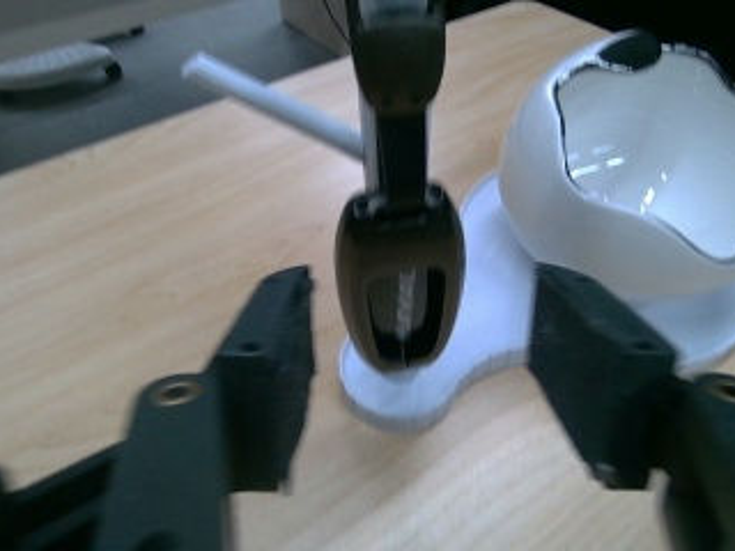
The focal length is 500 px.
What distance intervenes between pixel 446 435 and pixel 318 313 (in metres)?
0.095

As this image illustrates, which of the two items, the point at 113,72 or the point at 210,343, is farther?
the point at 113,72

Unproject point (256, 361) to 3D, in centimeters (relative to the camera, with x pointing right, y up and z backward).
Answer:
(-1.6, -1.2, -7.1)

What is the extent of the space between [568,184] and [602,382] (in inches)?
5.78

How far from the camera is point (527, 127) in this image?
22.9 cm

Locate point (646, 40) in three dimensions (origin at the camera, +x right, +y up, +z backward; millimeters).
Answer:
(129, 109, -228)

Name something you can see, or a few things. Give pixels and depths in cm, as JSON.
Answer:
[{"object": "dark oval clip", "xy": [398, 276], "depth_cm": 15.8}]

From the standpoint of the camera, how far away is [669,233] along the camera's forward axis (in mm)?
193

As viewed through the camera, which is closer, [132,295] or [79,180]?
[132,295]

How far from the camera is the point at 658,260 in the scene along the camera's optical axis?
20.3 cm

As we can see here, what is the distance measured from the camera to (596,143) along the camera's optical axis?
28.2 centimetres

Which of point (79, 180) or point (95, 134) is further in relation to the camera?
point (95, 134)

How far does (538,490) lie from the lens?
0.211m

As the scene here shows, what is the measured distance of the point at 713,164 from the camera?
26.2cm

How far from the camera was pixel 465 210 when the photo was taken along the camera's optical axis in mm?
314

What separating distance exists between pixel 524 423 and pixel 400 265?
127mm

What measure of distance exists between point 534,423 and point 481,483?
3.9cm

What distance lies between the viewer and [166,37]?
1819 mm
